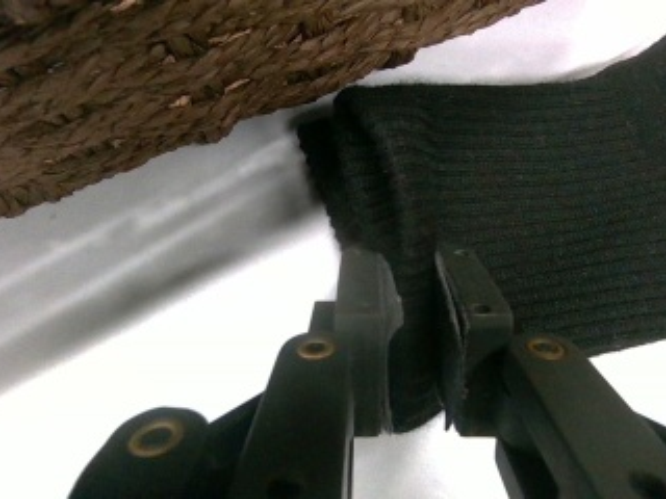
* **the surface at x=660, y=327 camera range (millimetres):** 99
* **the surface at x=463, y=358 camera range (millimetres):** 73
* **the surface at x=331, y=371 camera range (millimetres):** 64
